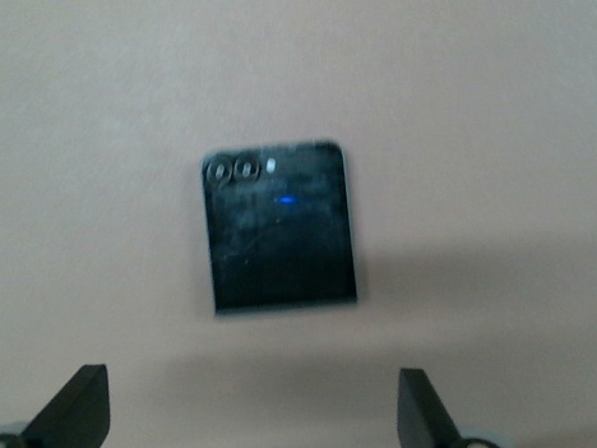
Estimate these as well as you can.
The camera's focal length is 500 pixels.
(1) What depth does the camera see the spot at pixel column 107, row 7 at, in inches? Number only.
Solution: 9.7
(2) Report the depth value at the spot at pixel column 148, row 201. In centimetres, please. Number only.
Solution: 25.4
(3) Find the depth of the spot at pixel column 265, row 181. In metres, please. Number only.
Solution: 0.246
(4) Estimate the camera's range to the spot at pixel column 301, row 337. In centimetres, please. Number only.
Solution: 25.8
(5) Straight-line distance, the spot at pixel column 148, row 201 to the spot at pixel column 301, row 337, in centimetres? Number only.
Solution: 10.6
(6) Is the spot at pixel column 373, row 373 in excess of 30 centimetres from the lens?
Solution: No
